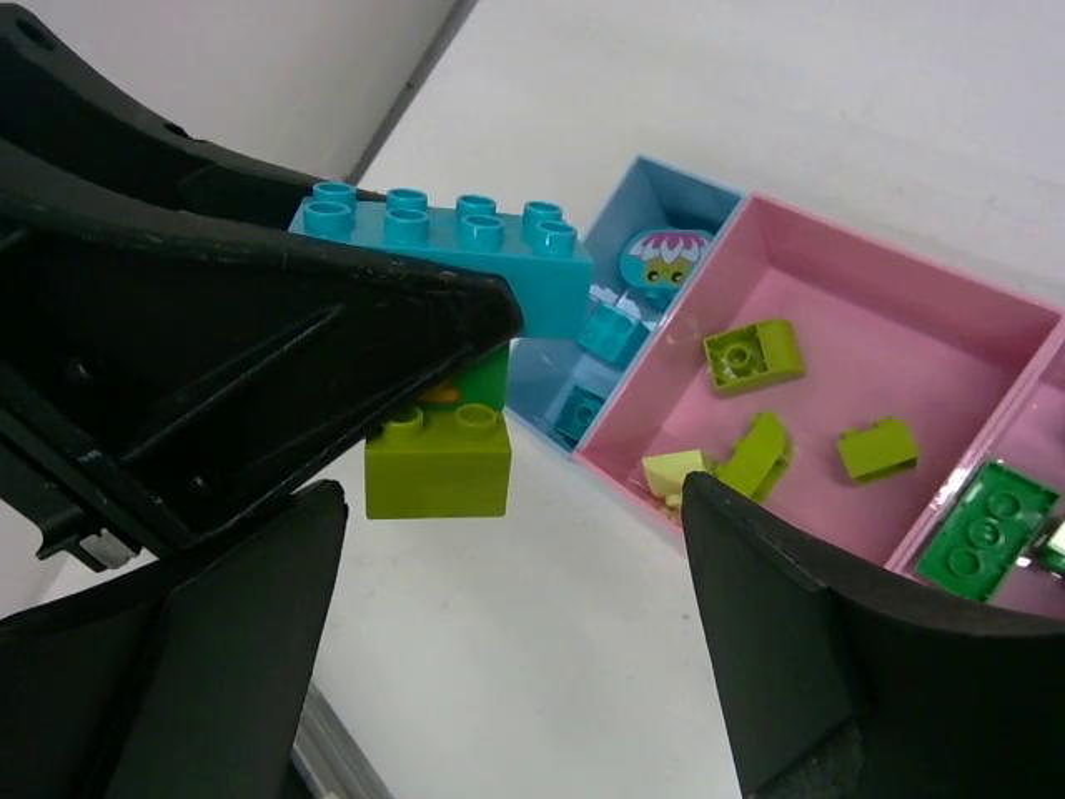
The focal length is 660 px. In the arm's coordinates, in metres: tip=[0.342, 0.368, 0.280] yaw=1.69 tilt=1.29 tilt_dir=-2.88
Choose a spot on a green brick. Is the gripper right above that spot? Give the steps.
Green brick: pixel (438, 465)
Where the gripper would land: (512, 489)
Offset right in the picture ≈ -0.012 m
Offset up in the picture ≈ 0.004 m
Picture right, in the arm's axes = (cos(yaw), sin(yaw)) = (cos(1.69), sin(1.69)) = (-0.119, 0.993)
Picture up, in the arm's axes = (-sin(yaw), cos(yaw)) = (-0.993, -0.119)
Move = offset right * picture right + offset up * picture up = -0.012 * (-0.119, 0.993) + 0.004 * (-0.993, -0.119) = (-0.003, -0.012) m
New position = tip + move = (0.342, 0.368) + (-0.003, -0.012) = (0.339, 0.356) m
Distance to move = sqrt((-0.003)^2 + (-0.012)^2) = 0.012 m
Lined up (within 0.02 m)? 0.012 < 0.02, so yes
